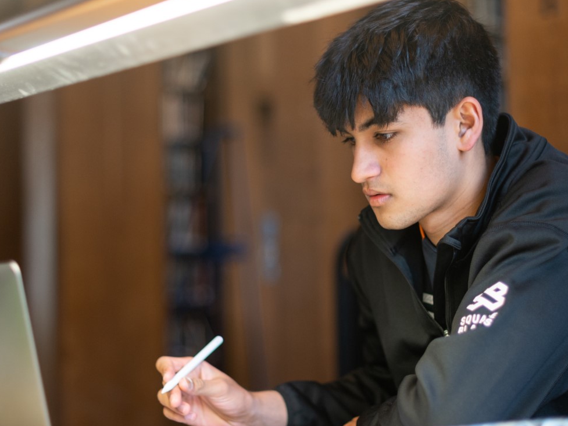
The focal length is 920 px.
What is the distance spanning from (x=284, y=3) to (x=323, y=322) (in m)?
4.50

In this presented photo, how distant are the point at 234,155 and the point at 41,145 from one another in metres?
2.16

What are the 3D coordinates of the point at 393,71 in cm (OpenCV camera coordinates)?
(17, -22, 146)

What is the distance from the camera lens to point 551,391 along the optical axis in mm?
1273

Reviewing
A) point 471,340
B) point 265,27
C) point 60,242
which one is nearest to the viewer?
point 471,340

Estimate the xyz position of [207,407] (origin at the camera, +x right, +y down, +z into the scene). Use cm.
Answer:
(-13, 33, 156)

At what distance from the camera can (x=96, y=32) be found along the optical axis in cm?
132

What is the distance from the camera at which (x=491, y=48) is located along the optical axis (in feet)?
5.23

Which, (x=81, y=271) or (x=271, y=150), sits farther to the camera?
(x=271, y=150)

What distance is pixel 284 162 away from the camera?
5924mm

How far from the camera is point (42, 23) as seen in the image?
131 centimetres

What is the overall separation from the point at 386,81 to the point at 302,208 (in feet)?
14.3

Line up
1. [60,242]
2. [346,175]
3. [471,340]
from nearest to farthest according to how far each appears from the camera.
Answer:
[471,340]
[60,242]
[346,175]

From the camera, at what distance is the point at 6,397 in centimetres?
116

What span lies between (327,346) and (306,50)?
1879 millimetres

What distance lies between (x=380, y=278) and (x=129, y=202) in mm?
2705

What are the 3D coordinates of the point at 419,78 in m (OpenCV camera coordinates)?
(0.22, -0.22, 1.47)

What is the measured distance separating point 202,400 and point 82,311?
101 inches

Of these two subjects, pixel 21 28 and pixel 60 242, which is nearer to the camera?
pixel 21 28

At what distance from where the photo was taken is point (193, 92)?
19.8 feet

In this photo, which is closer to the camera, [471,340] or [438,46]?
[471,340]

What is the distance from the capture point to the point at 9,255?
13.1 ft

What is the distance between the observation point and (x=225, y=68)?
597cm
